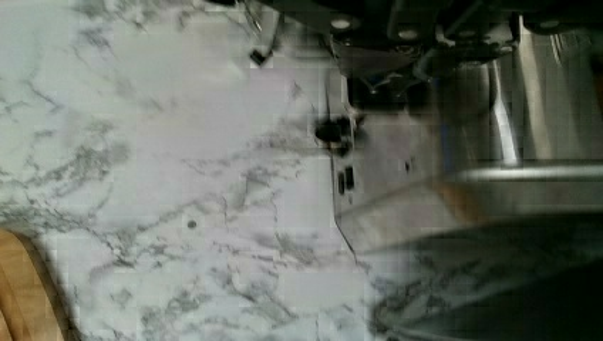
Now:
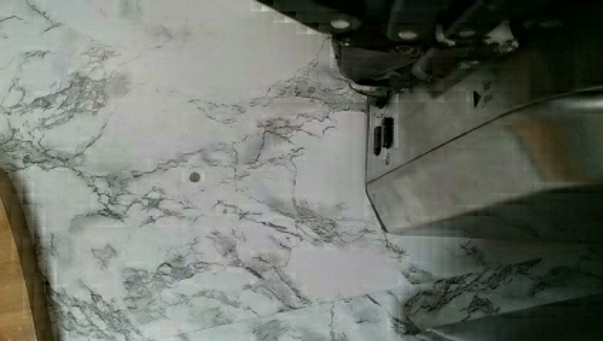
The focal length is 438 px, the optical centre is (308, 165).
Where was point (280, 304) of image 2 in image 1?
[273, 321]
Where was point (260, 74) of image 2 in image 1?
[238, 131]
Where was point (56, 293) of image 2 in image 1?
[84, 335]
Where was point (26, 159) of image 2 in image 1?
[45, 225]
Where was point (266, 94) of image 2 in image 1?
[245, 148]
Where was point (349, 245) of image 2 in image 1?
[325, 266]
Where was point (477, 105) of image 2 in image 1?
[408, 171]
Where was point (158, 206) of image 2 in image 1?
[163, 252]
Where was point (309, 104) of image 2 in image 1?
[282, 153]
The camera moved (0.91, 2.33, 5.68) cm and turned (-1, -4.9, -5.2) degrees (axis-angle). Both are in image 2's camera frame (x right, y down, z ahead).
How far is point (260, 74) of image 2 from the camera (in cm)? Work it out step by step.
Match in image 1: (238, 131)
Lens distortion: small
Corrected for the turn = (238, 131) rotated by (1, 4.9, 5.2) degrees = (280, 119)
Parallax in y = 119 - 74 = 45 px
Pixels from centre = 119 - 165 = -46 px
Depth = (focal length · move down - pixels from centre · move ahead) / parallax = (438 · 2.33 - (-46) · 5.68) / 45 = (1020.54 - (-261.28)) / 45 = 1281.82 / 45 = 28.5 cm
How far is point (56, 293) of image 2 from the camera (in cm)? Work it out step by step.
Match in image 1: (84, 335)
Lens distortion: small
Corrected for the turn = (84, 335) rotated by (1, 4.9, 5.2) degrees = (117, 301)
Parallax in x = 117 - 56 = 61 px
Pixels from centre = 117 - 308 = -191 px
Depth = (focal length · move right - pixels from centre · move ahead) / parallax = (438 · 0.91 - (-191) · 5.68) / 61 = (398.58 - (-1084.88)) / 61 = 1483.46 / 61 = 24.3 cm
